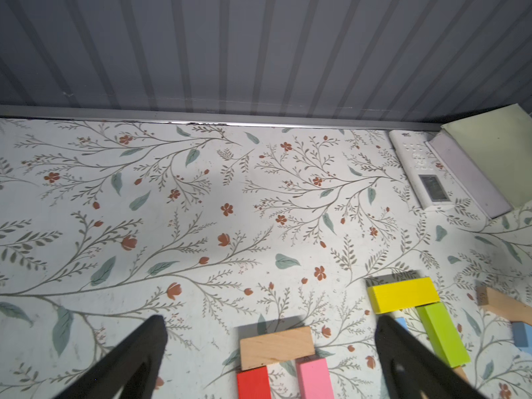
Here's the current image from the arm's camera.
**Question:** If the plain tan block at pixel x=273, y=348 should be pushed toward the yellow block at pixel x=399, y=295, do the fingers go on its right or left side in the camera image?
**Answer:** left

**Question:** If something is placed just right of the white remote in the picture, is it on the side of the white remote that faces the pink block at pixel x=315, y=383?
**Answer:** no

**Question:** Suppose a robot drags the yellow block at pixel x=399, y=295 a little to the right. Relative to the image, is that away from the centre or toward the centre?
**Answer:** away from the centre

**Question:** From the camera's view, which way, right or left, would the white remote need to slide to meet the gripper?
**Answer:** left

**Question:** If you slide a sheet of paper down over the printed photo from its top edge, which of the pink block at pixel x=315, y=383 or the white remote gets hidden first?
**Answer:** the white remote

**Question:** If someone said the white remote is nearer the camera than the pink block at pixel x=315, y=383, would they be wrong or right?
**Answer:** wrong

